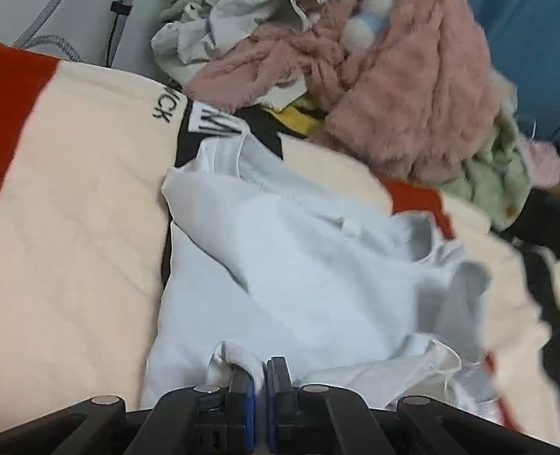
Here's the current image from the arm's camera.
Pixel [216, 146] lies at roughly 31.1 centimeters from the camera.
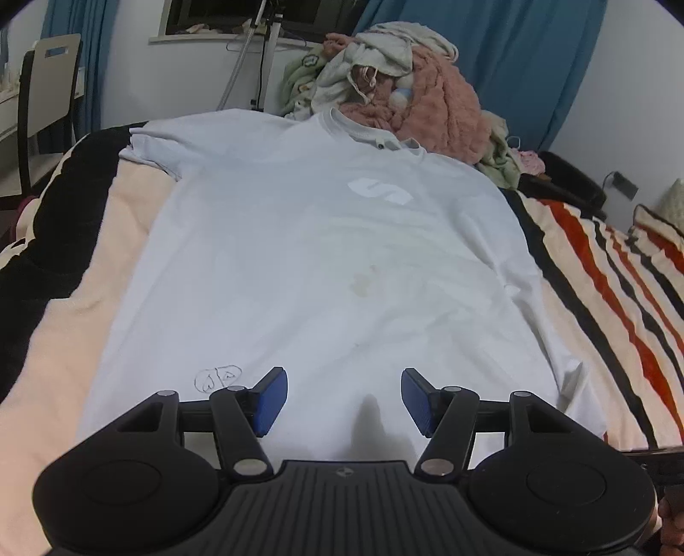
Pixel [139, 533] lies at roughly 3.5 centimeters from the camera.
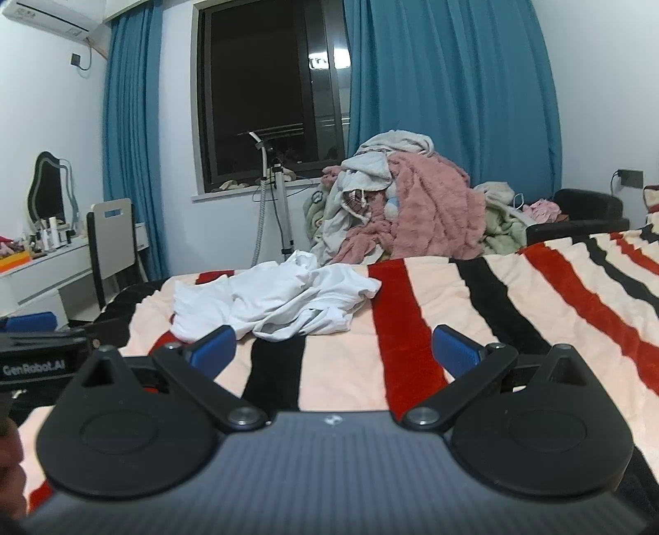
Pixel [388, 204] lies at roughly 128.7 centimeters from the camera.
